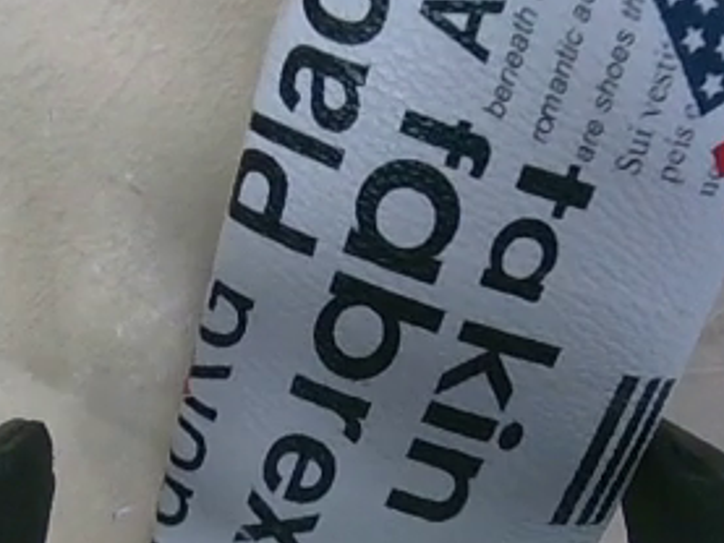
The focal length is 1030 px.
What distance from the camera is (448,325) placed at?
4.60 inches

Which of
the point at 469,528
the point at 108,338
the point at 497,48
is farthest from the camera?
the point at 108,338

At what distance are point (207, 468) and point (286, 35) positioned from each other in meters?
0.055

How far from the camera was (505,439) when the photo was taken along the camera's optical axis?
0.123 m

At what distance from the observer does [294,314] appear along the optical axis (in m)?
0.120

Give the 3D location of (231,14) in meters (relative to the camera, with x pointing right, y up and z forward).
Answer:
(-0.017, 0.034, 0.136)

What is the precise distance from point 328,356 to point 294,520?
0.97 inches

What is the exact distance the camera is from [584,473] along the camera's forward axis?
127 mm

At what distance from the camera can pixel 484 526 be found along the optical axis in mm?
129

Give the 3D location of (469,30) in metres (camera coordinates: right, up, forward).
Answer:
(0.011, 0.025, 0.108)

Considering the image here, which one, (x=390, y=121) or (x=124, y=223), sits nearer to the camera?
(x=390, y=121)

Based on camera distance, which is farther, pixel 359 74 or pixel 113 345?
pixel 113 345

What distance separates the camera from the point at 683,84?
110 mm

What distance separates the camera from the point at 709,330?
166 mm

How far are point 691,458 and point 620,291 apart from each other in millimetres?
24

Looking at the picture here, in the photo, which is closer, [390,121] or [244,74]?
[390,121]

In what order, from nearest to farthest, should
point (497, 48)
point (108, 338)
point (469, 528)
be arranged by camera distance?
point (497, 48), point (469, 528), point (108, 338)

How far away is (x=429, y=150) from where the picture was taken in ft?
0.363

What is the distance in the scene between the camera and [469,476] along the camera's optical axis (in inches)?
4.93

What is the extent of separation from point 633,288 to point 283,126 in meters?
0.043

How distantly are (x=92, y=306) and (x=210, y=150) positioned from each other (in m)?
0.031

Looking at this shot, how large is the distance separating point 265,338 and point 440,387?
21mm

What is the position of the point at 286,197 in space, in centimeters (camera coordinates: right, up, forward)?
(-0.8, 0.8, 11.5)
